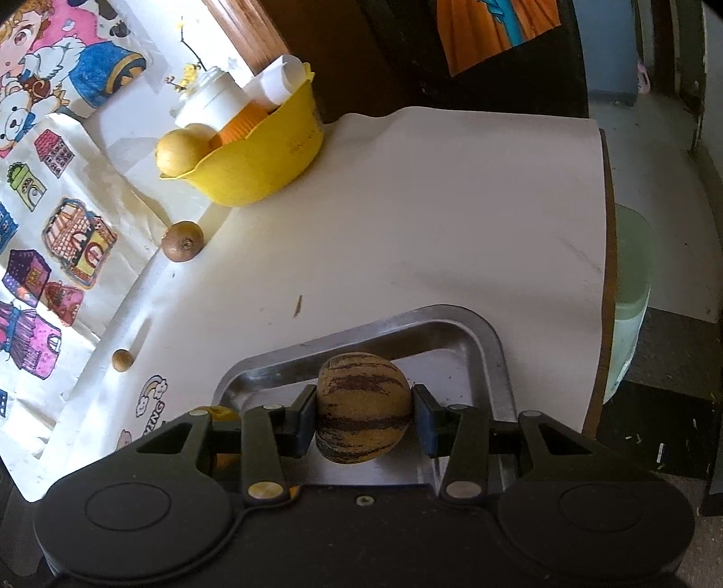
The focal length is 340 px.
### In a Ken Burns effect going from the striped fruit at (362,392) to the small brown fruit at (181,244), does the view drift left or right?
left

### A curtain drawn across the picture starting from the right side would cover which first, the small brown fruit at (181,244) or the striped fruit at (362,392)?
the striped fruit

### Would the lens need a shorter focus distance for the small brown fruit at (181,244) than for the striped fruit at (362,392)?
no

